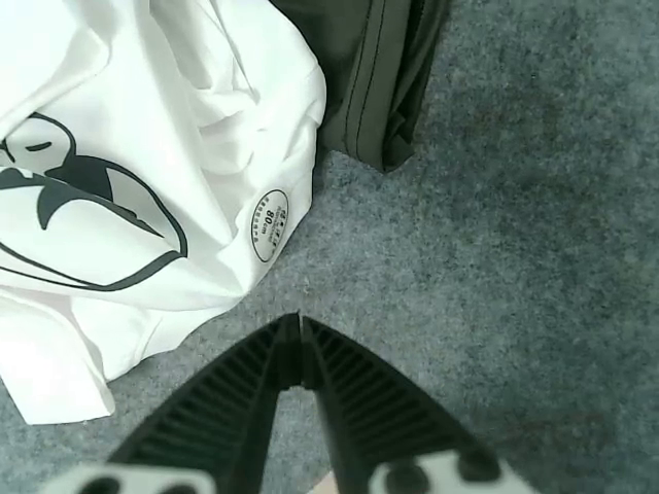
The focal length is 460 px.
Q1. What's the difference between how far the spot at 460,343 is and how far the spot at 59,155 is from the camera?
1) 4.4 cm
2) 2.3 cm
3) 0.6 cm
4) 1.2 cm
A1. 1) 4.4 cm

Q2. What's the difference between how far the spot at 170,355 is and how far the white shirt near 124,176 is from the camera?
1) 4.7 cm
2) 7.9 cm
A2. 1) 4.7 cm

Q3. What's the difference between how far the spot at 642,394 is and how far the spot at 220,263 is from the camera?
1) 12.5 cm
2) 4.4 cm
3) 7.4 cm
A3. 2) 4.4 cm

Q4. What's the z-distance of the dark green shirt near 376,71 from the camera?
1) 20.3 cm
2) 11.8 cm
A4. 1) 20.3 cm

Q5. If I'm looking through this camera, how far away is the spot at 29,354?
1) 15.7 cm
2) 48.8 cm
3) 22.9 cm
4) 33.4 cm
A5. 3) 22.9 cm

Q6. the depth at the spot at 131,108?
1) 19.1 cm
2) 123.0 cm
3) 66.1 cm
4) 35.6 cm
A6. 1) 19.1 cm

